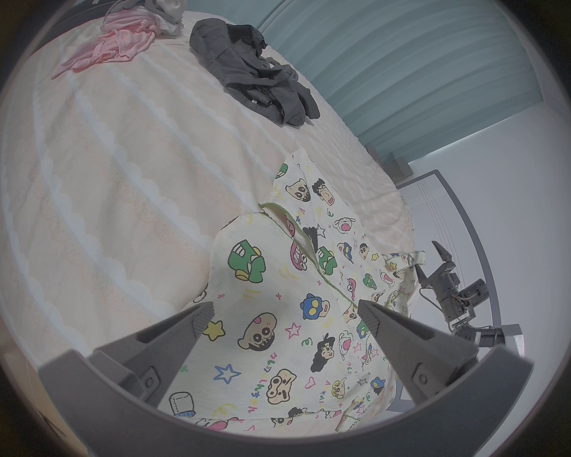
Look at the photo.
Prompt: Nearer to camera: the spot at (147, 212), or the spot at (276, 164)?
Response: the spot at (147, 212)

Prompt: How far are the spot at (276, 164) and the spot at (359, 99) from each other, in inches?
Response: approximately 50.7 inches

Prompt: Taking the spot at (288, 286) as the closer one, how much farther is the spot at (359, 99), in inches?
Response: approximately 28.8 inches

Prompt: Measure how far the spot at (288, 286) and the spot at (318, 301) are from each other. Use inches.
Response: approximately 2.4 inches

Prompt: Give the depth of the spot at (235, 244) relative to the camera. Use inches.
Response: approximately 6.2 inches

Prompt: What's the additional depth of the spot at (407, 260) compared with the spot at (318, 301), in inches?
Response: approximately 7.6 inches

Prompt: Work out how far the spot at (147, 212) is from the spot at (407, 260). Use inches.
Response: approximately 23.9 inches

